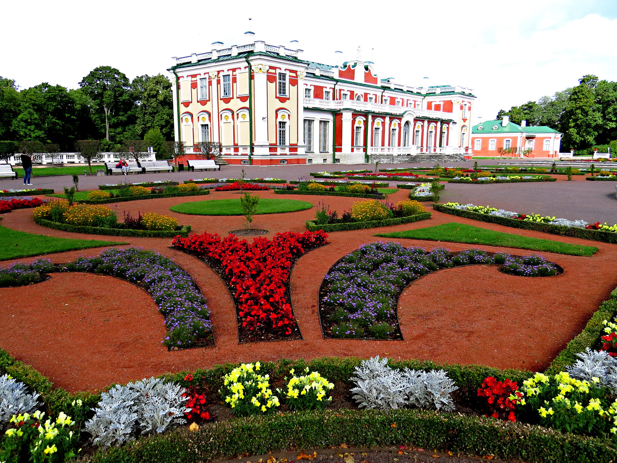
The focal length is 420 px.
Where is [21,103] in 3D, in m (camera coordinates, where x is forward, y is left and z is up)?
(40.88, 28.02, 12.49)

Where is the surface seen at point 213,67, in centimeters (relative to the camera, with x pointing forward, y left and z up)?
(3815, 863, 1491)

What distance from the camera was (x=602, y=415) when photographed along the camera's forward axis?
3191mm

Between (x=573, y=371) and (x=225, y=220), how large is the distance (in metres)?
9.83

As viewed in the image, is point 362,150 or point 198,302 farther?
point 362,150

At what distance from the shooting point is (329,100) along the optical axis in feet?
138

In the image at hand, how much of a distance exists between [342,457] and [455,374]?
4.59ft

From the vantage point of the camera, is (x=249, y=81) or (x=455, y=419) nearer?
(x=455, y=419)

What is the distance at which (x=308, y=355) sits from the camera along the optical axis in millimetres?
4723

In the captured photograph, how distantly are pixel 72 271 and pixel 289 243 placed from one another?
3999 millimetres

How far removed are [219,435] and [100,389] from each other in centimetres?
139

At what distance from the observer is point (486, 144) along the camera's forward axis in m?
66.4

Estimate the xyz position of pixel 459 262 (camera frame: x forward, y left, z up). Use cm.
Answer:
(806, -289, -59)

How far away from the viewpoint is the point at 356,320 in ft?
17.9

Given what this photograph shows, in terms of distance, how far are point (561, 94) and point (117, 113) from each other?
6840 cm

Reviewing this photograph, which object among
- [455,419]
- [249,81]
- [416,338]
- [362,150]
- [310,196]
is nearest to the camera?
[455,419]

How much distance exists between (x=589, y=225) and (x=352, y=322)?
8096 millimetres

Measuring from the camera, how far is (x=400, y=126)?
4995 centimetres

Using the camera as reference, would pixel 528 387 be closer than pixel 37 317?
Yes

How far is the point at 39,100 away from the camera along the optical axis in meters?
42.1

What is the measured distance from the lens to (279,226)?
11.5m

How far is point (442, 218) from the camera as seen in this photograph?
12.8 metres

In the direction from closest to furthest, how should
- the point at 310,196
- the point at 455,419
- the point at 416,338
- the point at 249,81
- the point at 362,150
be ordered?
the point at 455,419 < the point at 416,338 < the point at 310,196 < the point at 249,81 < the point at 362,150
